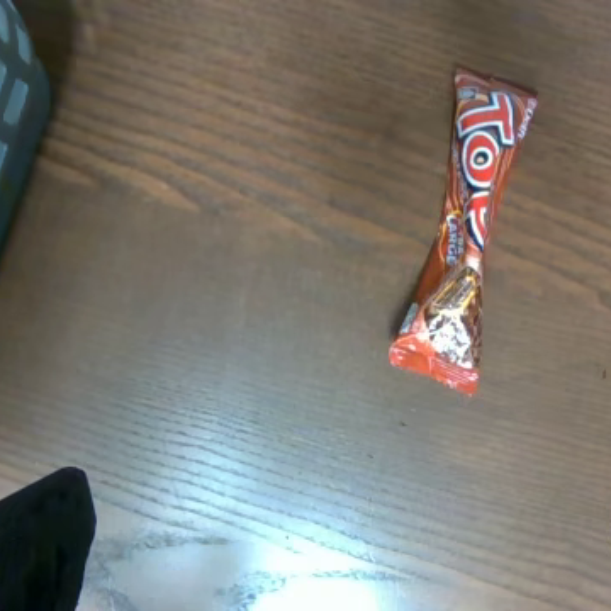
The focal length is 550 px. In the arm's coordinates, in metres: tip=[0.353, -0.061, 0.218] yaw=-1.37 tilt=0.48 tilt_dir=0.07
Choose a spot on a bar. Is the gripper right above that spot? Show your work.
Bar: pixel (464, 238)
Spot straight below the gripper: (322, 370)
Offset right in the picture: about 0.078 m
Offset up in the picture: about 0.076 m
Picture right, in the arm's axes = (cos(yaw), sin(yaw)) = (cos(-1.37), sin(-1.37)) = (0.199, -0.980)
Picture up, in the arm's axes = (-sin(yaw), cos(yaw)) = (0.980, 0.199)
Move = offset right * picture right + offset up * picture up = 0.078 * (0.199, -0.980) + 0.076 * (0.980, 0.199) = (0.090, -0.061) m
New position = tip + move = (0.353, -0.061) + (0.090, -0.061) = (0.443, -0.122) m
Length of the move = sqrt(0.090^2 + (-0.061)^2) = 0.109 m
Lined up (within 0.02 m)? 0.109 >= 0.02, so no
